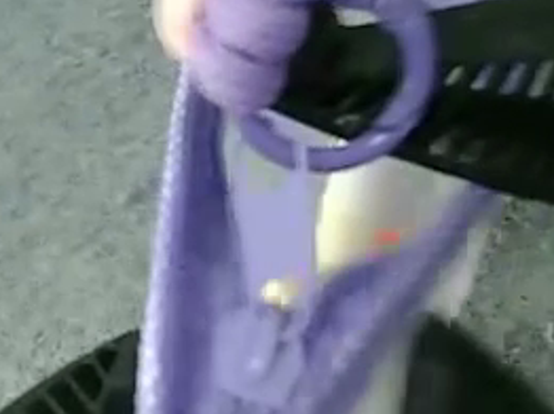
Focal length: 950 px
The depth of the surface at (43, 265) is 0.385 metres.
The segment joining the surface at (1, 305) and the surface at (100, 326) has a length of 0.051 metres.
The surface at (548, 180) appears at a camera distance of 0.133 metres.
